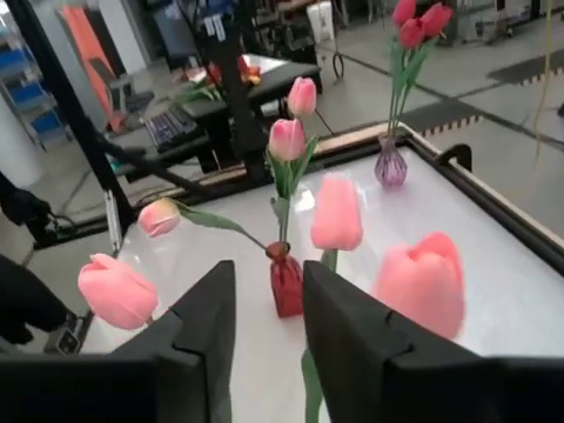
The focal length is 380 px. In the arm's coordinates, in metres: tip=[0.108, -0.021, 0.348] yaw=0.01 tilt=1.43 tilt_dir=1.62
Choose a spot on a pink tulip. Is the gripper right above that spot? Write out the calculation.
Pink tulip: pixel (119, 294)
Where the gripper would land: below the picture
Offset right in the picture: about -0.089 m
Offset up in the picture: about 0.072 m
Picture right, in the arm's axes = (cos(yaw), sin(yaw)) = (cos(0.01), sin(0.01)) = (1.000, 0.010)
Picture up, in the arm's axes = (-sin(yaw), cos(yaw)) = (-0.010, 1.000)
Move = offset right * picture right + offset up * picture up = -0.089 * (1.000, 0.010) + 0.072 * (-0.010, 1.000) = (-0.090, 0.071) m
Goal = tip + move = (0.108, -0.021) + (-0.090, 0.071) = (0.018, 0.050) m
Length of the move = sqrt((-0.090)^2 + 0.071^2) = 0.115 m
Lined up (within 0.02 m)? 0.115 >= 0.02, so no
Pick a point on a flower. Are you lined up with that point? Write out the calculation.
Flower: pixel (287, 146)
Where the gripper would land: below the picture
Offset right in the picture: about 0.025 m
Offset up in the picture: about 0.266 m
Picture right, in the arm's axes = (cos(yaw), sin(yaw)) = (cos(0.01), sin(0.01)) = (1.000, 0.010)
Picture up, in the arm's axes = (-sin(yaw), cos(yaw)) = (-0.010, 1.000)
Move = offset right * picture right + offset up * picture up = 0.025 * (1.000, 0.010) + 0.266 * (-0.010, 1.000) = (0.022, 0.266) m
Goal = tip + move = (0.108, -0.021) + (0.022, 0.266) = (0.130, 0.245) m
Length of the move = sqrt(0.022^2 + 0.266^2) = 0.267 m
Lined up (within 0.02 m)? 0.267 >= 0.02, so no
